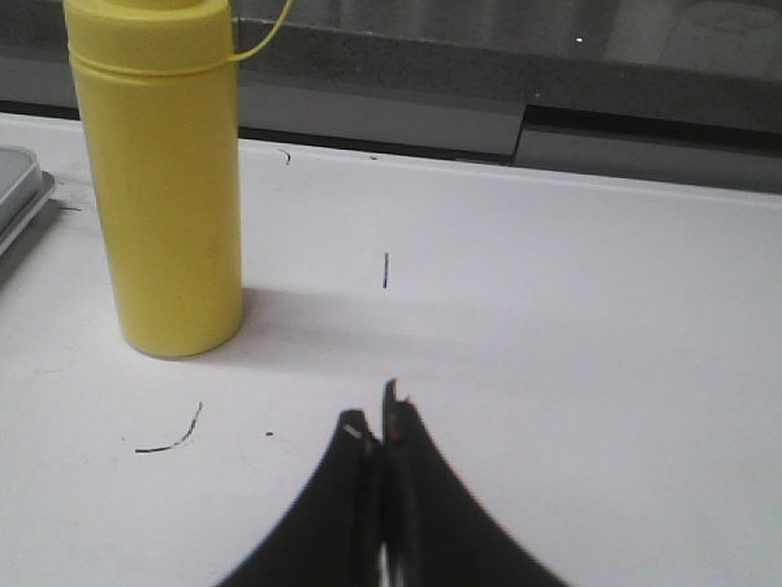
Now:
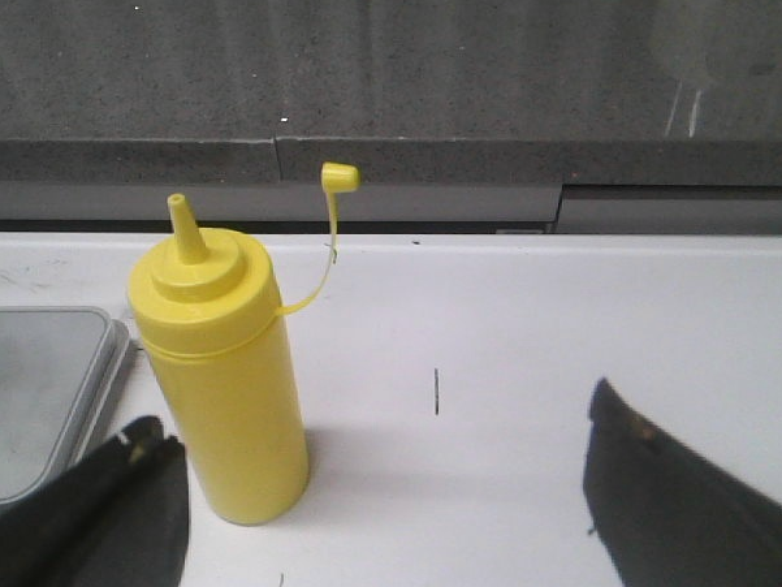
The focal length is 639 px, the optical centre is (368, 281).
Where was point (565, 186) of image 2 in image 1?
[527, 111]
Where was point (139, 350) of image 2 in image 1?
[64, 209]
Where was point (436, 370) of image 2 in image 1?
[386, 254]
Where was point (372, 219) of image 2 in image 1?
[331, 132]
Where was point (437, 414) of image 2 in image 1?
[385, 288]
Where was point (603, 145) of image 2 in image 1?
[568, 62]
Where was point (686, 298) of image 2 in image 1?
[639, 223]
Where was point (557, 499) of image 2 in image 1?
[505, 363]
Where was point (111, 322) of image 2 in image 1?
[36, 162]
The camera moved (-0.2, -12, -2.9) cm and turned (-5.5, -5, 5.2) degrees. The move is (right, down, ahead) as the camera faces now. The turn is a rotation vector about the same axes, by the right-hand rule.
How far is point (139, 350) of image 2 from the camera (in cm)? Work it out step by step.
Match in image 1: (64, 209)
Lens distortion: small
Without the rotation = (64, 209) rotated by (5.5, 5, -5.2) degrees = (119, 175)
Disparity in y = 175 − 350 = -175 px
Pixels from centre = 175 − 281 = -106 px
Depth = (focal length × move down − pixels from centre × move ahead) ÷ disparity = (639 × (-12) − (-106) × (-2.9)) ÷ (-175) = (-7668 − 307.4) ÷ (-175) = -7975.4 ÷ (-175) = 45.6 cm
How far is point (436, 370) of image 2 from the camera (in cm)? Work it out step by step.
Match in image 1: (386, 254)
Lens distortion: small
Without the rotation = (386, 254) rotated by (5.5, 5, -5.2) degrees = (437, 188)
Disparity in y = 188 − 370 = -182 px
Pixels from centre = 188 − 281 = -93 px
Depth = (focal length × move down − pixels from centre × move ahead) ÷ disparity = (639 × (-12) − (-93) × (-2.9)) ÷ (-182) = (-7668 − 269.7) ÷ (-182) = -7937.7 ÷ (-182) = 43.6 cm
